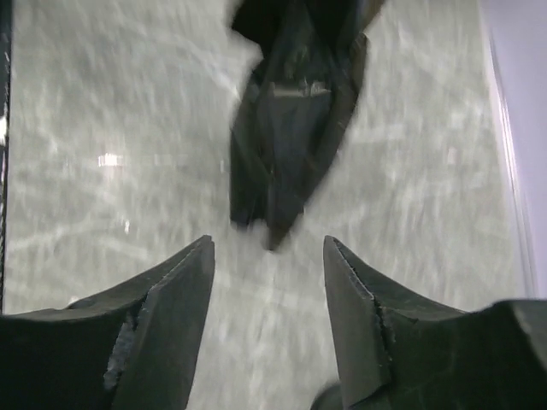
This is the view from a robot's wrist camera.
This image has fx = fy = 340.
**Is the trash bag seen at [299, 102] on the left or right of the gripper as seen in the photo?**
Going by the photo, right.

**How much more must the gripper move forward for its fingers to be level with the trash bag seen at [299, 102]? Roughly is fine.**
I'd say 0.13 meters.

